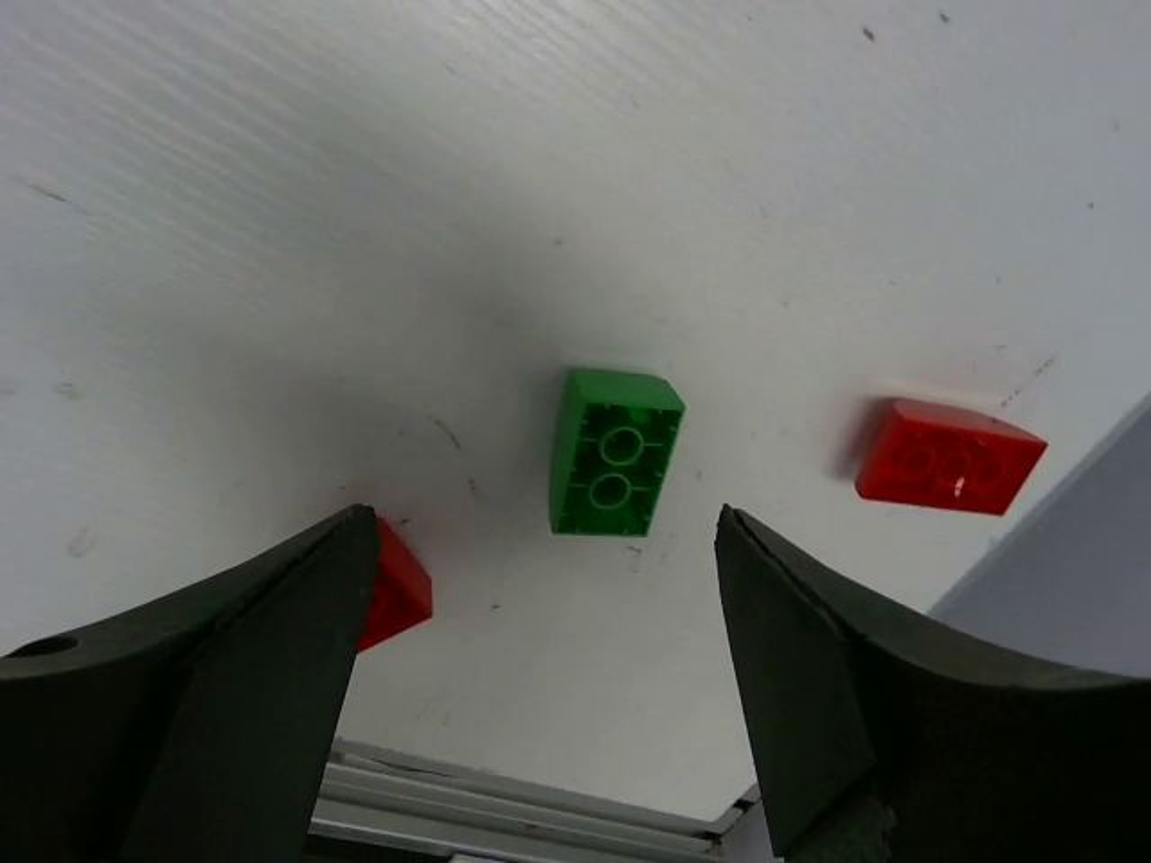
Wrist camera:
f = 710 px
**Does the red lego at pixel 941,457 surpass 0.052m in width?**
no

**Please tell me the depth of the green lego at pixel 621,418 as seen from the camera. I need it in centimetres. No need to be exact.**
21cm

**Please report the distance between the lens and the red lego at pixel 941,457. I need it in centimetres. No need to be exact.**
24cm

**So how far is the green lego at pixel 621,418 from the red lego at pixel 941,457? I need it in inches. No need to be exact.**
5in

